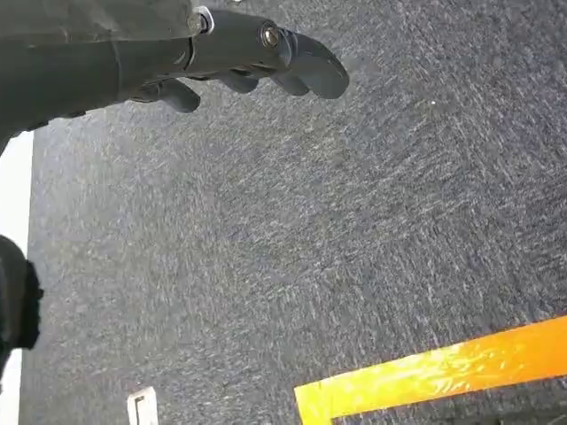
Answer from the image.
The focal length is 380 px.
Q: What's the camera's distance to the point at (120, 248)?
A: approx. 1.10 metres
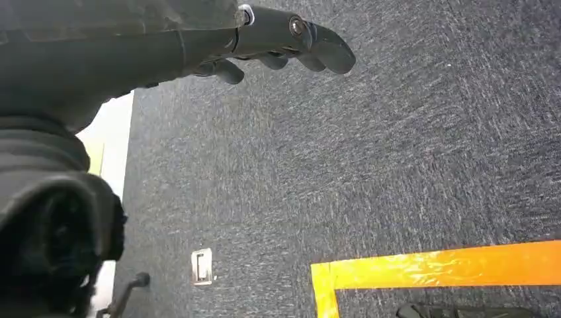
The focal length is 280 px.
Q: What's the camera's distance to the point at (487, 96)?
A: approx. 0.51 metres
